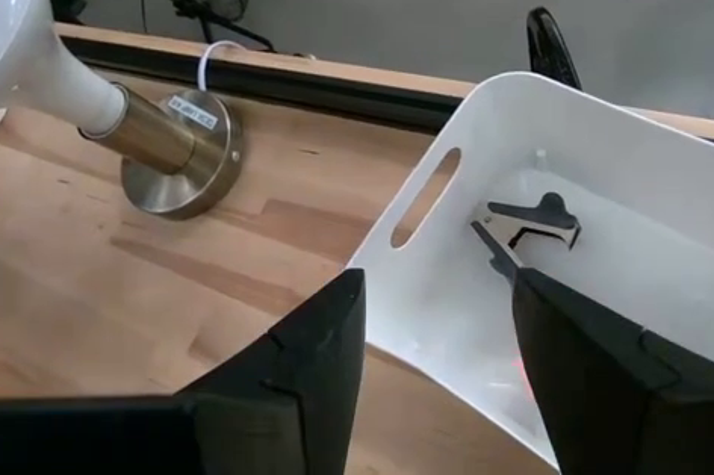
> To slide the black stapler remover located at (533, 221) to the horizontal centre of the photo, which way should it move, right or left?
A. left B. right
A
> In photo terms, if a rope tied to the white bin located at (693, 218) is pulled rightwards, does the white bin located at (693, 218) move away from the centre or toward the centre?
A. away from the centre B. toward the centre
A
